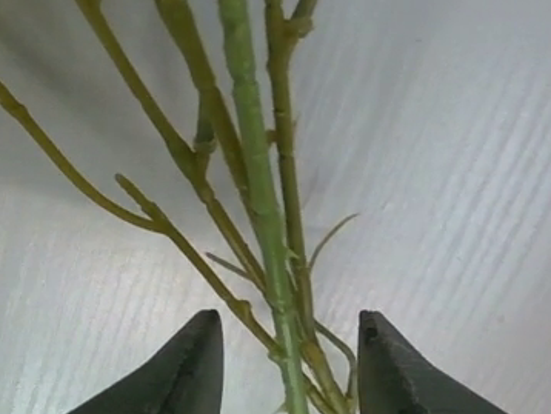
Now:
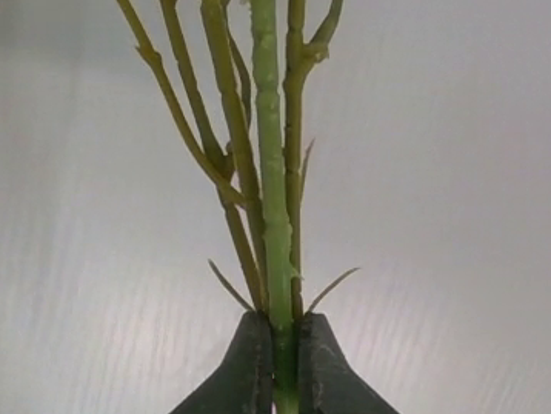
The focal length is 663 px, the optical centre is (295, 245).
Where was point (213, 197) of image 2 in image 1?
hidden
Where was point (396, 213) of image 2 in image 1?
hidden
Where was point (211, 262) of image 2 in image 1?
out of view
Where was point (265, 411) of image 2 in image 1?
on the gripper
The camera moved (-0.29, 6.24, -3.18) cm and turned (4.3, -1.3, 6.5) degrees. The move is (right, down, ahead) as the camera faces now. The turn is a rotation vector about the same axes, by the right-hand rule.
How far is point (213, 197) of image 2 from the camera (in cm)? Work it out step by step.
Match in image 1: hidden, so can't triangulate
Depth ≈ 20.3 cm
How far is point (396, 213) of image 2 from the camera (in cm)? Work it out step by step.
Match in image 1: hidden, so can't triangulate
Depth ≈ 22.3 cm
